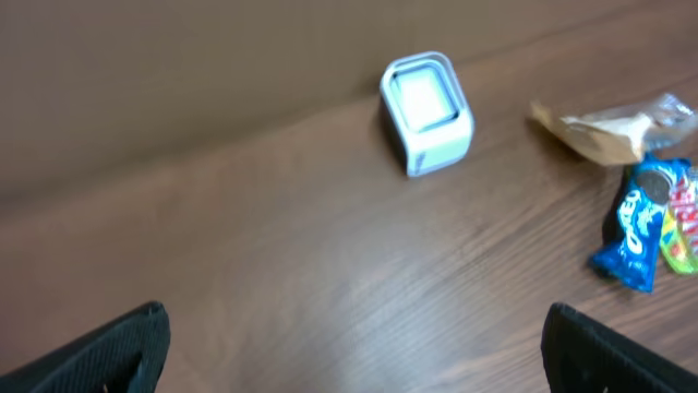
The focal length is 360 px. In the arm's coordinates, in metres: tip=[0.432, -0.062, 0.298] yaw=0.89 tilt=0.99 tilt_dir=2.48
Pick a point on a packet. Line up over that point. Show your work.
Packet: at (626, 260)
Spot straight below the gripper: (357, 384)
Offset right in the picture ≈ 0.290 m
Offset up in the picture ≈ 0.118 m
Picture right, in the arm's axes = (cos(yaw), sin(yaw)) = (cos(0.89), sin(0.89)) = (0.629, 0.777)
Picture up, in the arm's axes = (-sin(yaw), cos(yaw)) = (-0.777, 0.629)
Move = offset right · picture right + offset up · picture up = 0.290 · (0.629, 0.777) + 0.118 · (-0.777, 0.629) = (0.091, 0.300) m
Target = tip + move = (0.432, -0.062) + (0.091, 0.300) = (0.523, 0.238) m
Length of the move = √(0.091² + 0.300²) = 0.313 m
Lined up before the move (within 0.02 m)? 0.313 ≥ 0.02, so no
